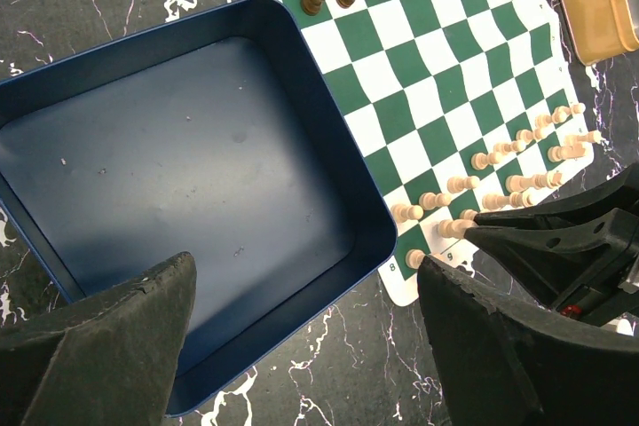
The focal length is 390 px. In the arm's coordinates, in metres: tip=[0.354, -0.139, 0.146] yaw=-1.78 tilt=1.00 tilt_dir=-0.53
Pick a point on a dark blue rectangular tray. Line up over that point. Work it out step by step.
Dark blue rectangular tray: at (165, 146)
Going straight down, the gripper lands at: (225, 250)
Error right in the image ~ -0.041 m
Error up in the image ~ 0.068 m
Image right, in the arm's axes = (cos(yaw), sin(yaw)) = (cos(-1.78), sin(-1.78)) = (-0.208, -0.978)
Image up, in the arm's axes = (-sin(yaw), cos(yaw)) = (0.978, -0.208)
Move = error right * image right + error up * image up = -0.041 * (-0.208, -0.978) + 0.068 * (0.978, -0.208) = (0.075, 0.026) m
Target = tip + move = (0.354, -0.139) + (0.075, 0.026) = (0.429, -0.113) m
Distance to move = sqrt(0.075**2 + 0.026**2) = 0.079 m
Lined up already (within 0.02 m)? 0.079 >= 0.02, so no
